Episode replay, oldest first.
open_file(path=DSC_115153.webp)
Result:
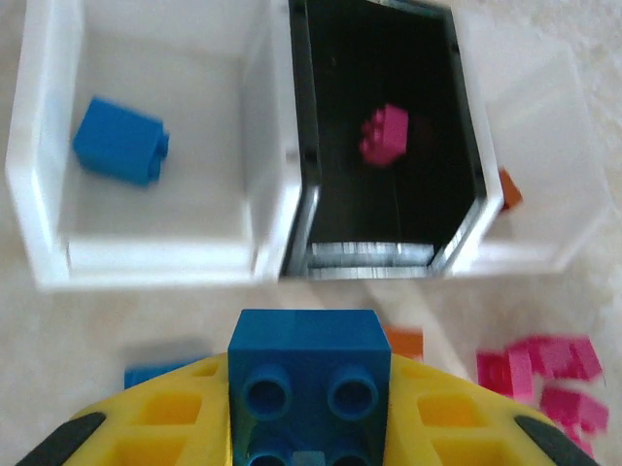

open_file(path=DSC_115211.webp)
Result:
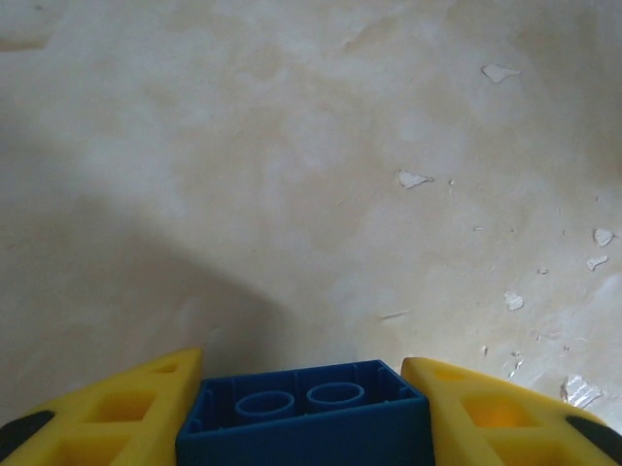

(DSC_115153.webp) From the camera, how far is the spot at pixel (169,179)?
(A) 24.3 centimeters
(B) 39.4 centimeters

(A) 24.3 centimeters

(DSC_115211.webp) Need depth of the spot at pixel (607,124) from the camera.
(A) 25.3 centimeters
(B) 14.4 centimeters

(B) 14.4 centimeters

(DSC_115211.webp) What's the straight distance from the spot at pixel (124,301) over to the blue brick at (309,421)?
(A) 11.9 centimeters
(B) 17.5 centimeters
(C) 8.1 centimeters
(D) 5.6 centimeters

(D) 5.6 centimeters

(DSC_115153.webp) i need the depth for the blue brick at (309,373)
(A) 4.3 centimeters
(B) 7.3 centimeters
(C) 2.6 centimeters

(B) 7.3 centimeters

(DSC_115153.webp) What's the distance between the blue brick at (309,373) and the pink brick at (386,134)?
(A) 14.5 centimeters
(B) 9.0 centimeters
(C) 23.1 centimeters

(C) 23.1 centimeters

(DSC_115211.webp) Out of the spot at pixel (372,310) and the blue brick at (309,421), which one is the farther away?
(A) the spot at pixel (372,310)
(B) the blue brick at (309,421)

(A) the spot at pixel (372,310)

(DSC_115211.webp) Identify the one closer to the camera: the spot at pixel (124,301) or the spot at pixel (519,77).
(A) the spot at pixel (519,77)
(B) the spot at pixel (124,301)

(B) the spot at pixel (124,301)

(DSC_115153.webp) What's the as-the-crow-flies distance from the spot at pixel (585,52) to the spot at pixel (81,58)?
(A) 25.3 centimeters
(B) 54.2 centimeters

(B) 54.2 centimeters

